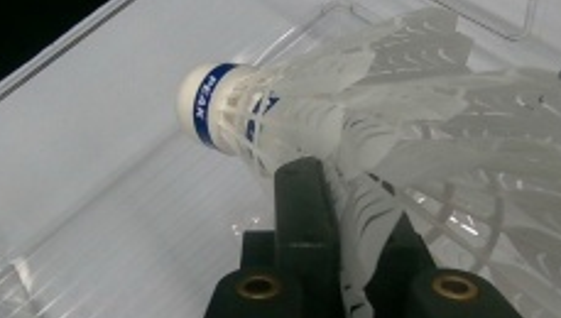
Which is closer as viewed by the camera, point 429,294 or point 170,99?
point 429,294

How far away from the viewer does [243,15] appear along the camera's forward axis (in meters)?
0.322

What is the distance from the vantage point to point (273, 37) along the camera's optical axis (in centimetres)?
30.5

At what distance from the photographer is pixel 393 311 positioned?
0.260ft

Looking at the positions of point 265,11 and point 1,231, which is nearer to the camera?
point 1,231

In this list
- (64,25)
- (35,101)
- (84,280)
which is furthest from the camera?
(64,25)

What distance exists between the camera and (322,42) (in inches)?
11.51

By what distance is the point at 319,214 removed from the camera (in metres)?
0.091

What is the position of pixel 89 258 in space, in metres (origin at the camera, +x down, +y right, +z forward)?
(0.048, -0.092, 0.254)

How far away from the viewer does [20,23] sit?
384 mm

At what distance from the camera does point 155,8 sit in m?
0.347

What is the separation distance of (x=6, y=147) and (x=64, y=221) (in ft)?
0.250

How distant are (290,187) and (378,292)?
0.091ft

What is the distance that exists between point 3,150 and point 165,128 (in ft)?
0.341

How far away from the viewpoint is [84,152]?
0.965ft

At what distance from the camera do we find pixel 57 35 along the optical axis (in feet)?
1.293

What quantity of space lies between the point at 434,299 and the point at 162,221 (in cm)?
20.0

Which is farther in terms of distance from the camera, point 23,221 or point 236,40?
point 236,40

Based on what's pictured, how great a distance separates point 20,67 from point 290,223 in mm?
364

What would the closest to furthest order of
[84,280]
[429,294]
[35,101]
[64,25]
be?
[429,294]
[84,280]
[35,101]
[64,25]

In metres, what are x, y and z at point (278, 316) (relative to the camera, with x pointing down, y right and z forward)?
(0.020, 0.000, 0.067)

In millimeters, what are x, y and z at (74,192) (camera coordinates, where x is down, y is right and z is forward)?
(18, -109, 280)
